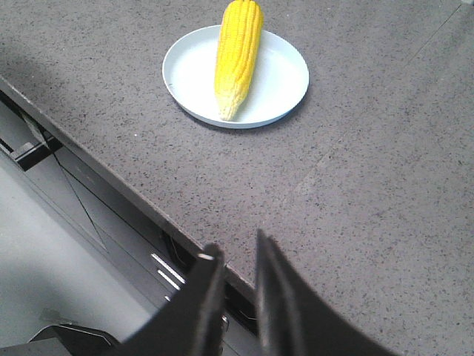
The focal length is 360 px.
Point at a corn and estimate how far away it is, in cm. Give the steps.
Pixel: (242, 21)
Edges: (217, 56), (254, 63)
Size in the image = √((254 − 217)² + (63 − 56)²) = 38 px
Real size ≈ 4.5 cm
Distance = focal length × real size ÷ size in the image = 360 × 4.5 ÷ 38 = 42.6 cm
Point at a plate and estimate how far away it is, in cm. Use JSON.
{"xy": [280, 81], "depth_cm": 47.9}
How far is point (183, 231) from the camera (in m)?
0.350
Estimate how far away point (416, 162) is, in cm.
42.1
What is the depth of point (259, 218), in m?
0.365
